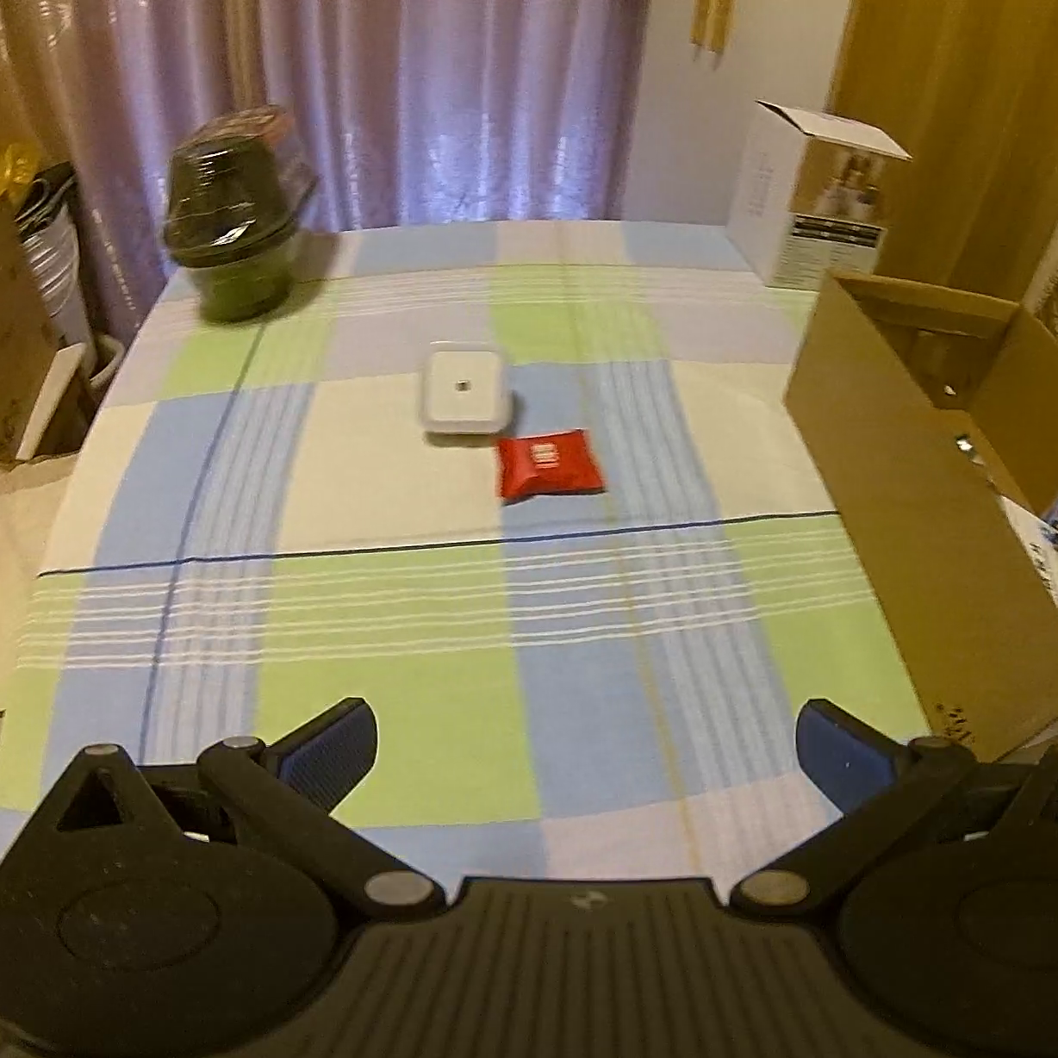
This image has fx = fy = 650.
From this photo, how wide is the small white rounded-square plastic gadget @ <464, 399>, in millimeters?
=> Approximately 59 millimeters.
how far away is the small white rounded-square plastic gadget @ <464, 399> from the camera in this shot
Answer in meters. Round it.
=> Looks like 0.42 meters.
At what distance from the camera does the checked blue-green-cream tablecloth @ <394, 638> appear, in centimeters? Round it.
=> I'd estimate 35 centimeters.
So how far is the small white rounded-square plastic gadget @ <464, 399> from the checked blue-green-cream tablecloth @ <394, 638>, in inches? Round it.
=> Just about 7 inches.
